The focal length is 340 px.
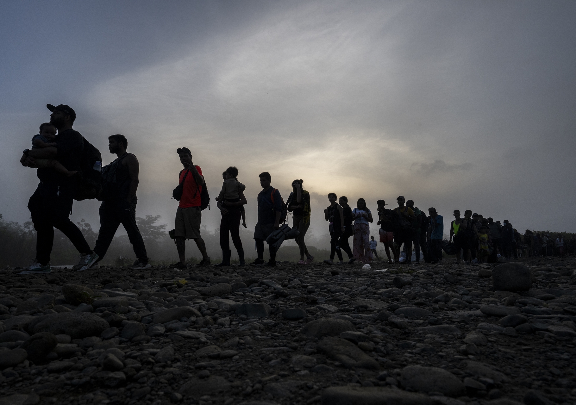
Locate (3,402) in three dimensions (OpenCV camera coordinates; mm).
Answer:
(-1406, 988, 1699)

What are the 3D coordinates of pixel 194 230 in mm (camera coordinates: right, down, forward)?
(-1850, 546, 6773)

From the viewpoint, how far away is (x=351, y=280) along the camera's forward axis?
5.45m

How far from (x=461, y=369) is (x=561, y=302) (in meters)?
2.38

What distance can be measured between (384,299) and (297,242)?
4905 millimetres

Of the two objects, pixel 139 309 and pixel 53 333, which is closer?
pixel 53 333

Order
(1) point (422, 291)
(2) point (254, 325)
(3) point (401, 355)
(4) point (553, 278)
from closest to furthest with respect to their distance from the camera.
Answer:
(3) point (401, 355), (2) point (254, 325), (1) point (422, 291), (4) point (553, 278)

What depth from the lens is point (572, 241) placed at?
27.8 meters

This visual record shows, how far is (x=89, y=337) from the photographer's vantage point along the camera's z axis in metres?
2.56

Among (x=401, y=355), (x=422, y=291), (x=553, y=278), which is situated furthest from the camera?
(x=553, y=278)

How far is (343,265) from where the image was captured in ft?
29.1

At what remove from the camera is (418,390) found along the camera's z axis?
5.75 feet

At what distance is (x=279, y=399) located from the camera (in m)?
1.71

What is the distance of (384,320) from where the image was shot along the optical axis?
9.81 feet

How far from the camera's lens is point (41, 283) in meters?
4.62

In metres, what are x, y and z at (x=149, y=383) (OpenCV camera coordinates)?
(-0.77, 1.00, 1.90)

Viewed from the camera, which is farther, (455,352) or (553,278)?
(553,278)

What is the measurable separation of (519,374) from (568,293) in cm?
291

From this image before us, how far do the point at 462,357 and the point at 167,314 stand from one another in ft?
7.56

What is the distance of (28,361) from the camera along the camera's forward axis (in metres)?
2.18

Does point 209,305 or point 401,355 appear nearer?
point 401,355

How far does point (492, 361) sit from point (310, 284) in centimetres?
280

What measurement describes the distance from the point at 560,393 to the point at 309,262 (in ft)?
24.6
